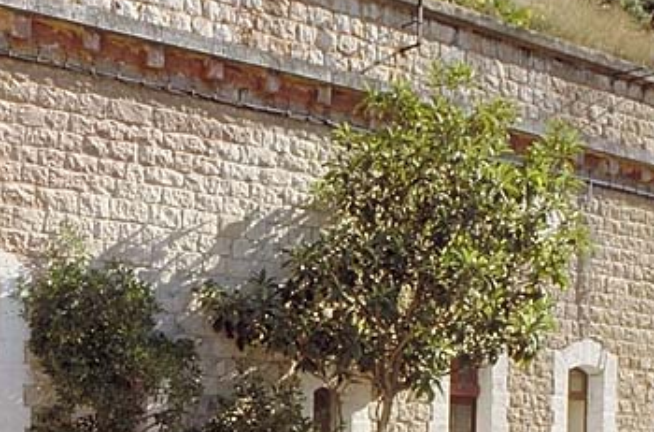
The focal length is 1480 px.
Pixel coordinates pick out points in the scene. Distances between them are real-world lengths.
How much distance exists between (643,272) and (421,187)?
6.18 meters

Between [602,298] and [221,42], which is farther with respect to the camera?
[602,298]

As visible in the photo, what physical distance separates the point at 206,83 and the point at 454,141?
7.79 feet

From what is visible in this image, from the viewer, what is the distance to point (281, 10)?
1432cm

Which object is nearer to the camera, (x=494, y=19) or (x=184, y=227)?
(x=184, y=227)

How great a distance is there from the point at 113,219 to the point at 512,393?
6051mm

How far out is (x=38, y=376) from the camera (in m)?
12.0

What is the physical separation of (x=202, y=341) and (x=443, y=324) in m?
2.21

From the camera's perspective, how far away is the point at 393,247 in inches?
527

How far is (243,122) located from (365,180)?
128 cm

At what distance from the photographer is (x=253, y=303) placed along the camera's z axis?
1345 centimetres

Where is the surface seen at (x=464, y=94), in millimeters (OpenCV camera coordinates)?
(1523, -1348, 16401)

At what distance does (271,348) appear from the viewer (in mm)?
13491

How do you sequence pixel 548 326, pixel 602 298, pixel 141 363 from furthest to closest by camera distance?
pixel 602 298, pixel 548 326, pixel 141 363

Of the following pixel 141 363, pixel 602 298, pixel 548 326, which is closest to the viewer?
pixel 141 363

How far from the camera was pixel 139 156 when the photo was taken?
1297 centimetres

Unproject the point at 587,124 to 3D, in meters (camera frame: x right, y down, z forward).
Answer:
(3.16, -1.11, 17.98)

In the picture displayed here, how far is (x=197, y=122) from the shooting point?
1352 centimetres

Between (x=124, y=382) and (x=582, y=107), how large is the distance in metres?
8.06

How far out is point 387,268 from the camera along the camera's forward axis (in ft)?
44.2

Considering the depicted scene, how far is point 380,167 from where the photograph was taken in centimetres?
1374

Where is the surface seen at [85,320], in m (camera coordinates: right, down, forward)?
(-1.94, 0.84, 11.82)

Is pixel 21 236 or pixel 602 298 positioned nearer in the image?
pixel 21 236
